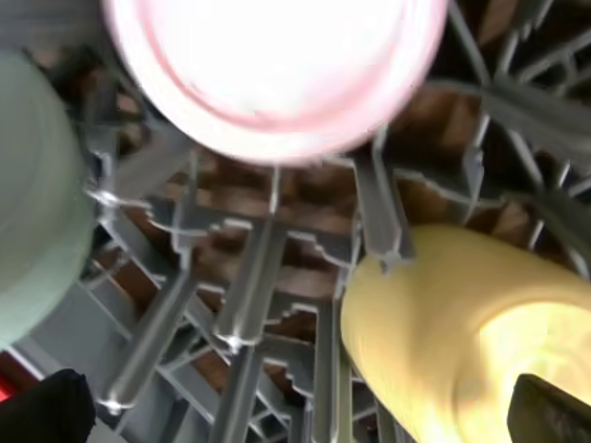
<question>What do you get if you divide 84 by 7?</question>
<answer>Dividing 84 by 7 gives 12.</answer>
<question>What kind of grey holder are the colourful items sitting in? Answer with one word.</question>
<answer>Rack</answer>
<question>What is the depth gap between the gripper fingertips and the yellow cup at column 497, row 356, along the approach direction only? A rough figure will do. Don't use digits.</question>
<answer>two centimetres</answer>
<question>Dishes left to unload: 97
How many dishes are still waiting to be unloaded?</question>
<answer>There are 97 dishes left to unload.</answer>
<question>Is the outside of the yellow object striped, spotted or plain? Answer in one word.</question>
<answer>Plain</answer>
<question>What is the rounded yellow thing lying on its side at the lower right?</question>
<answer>A yellow cup</answer>
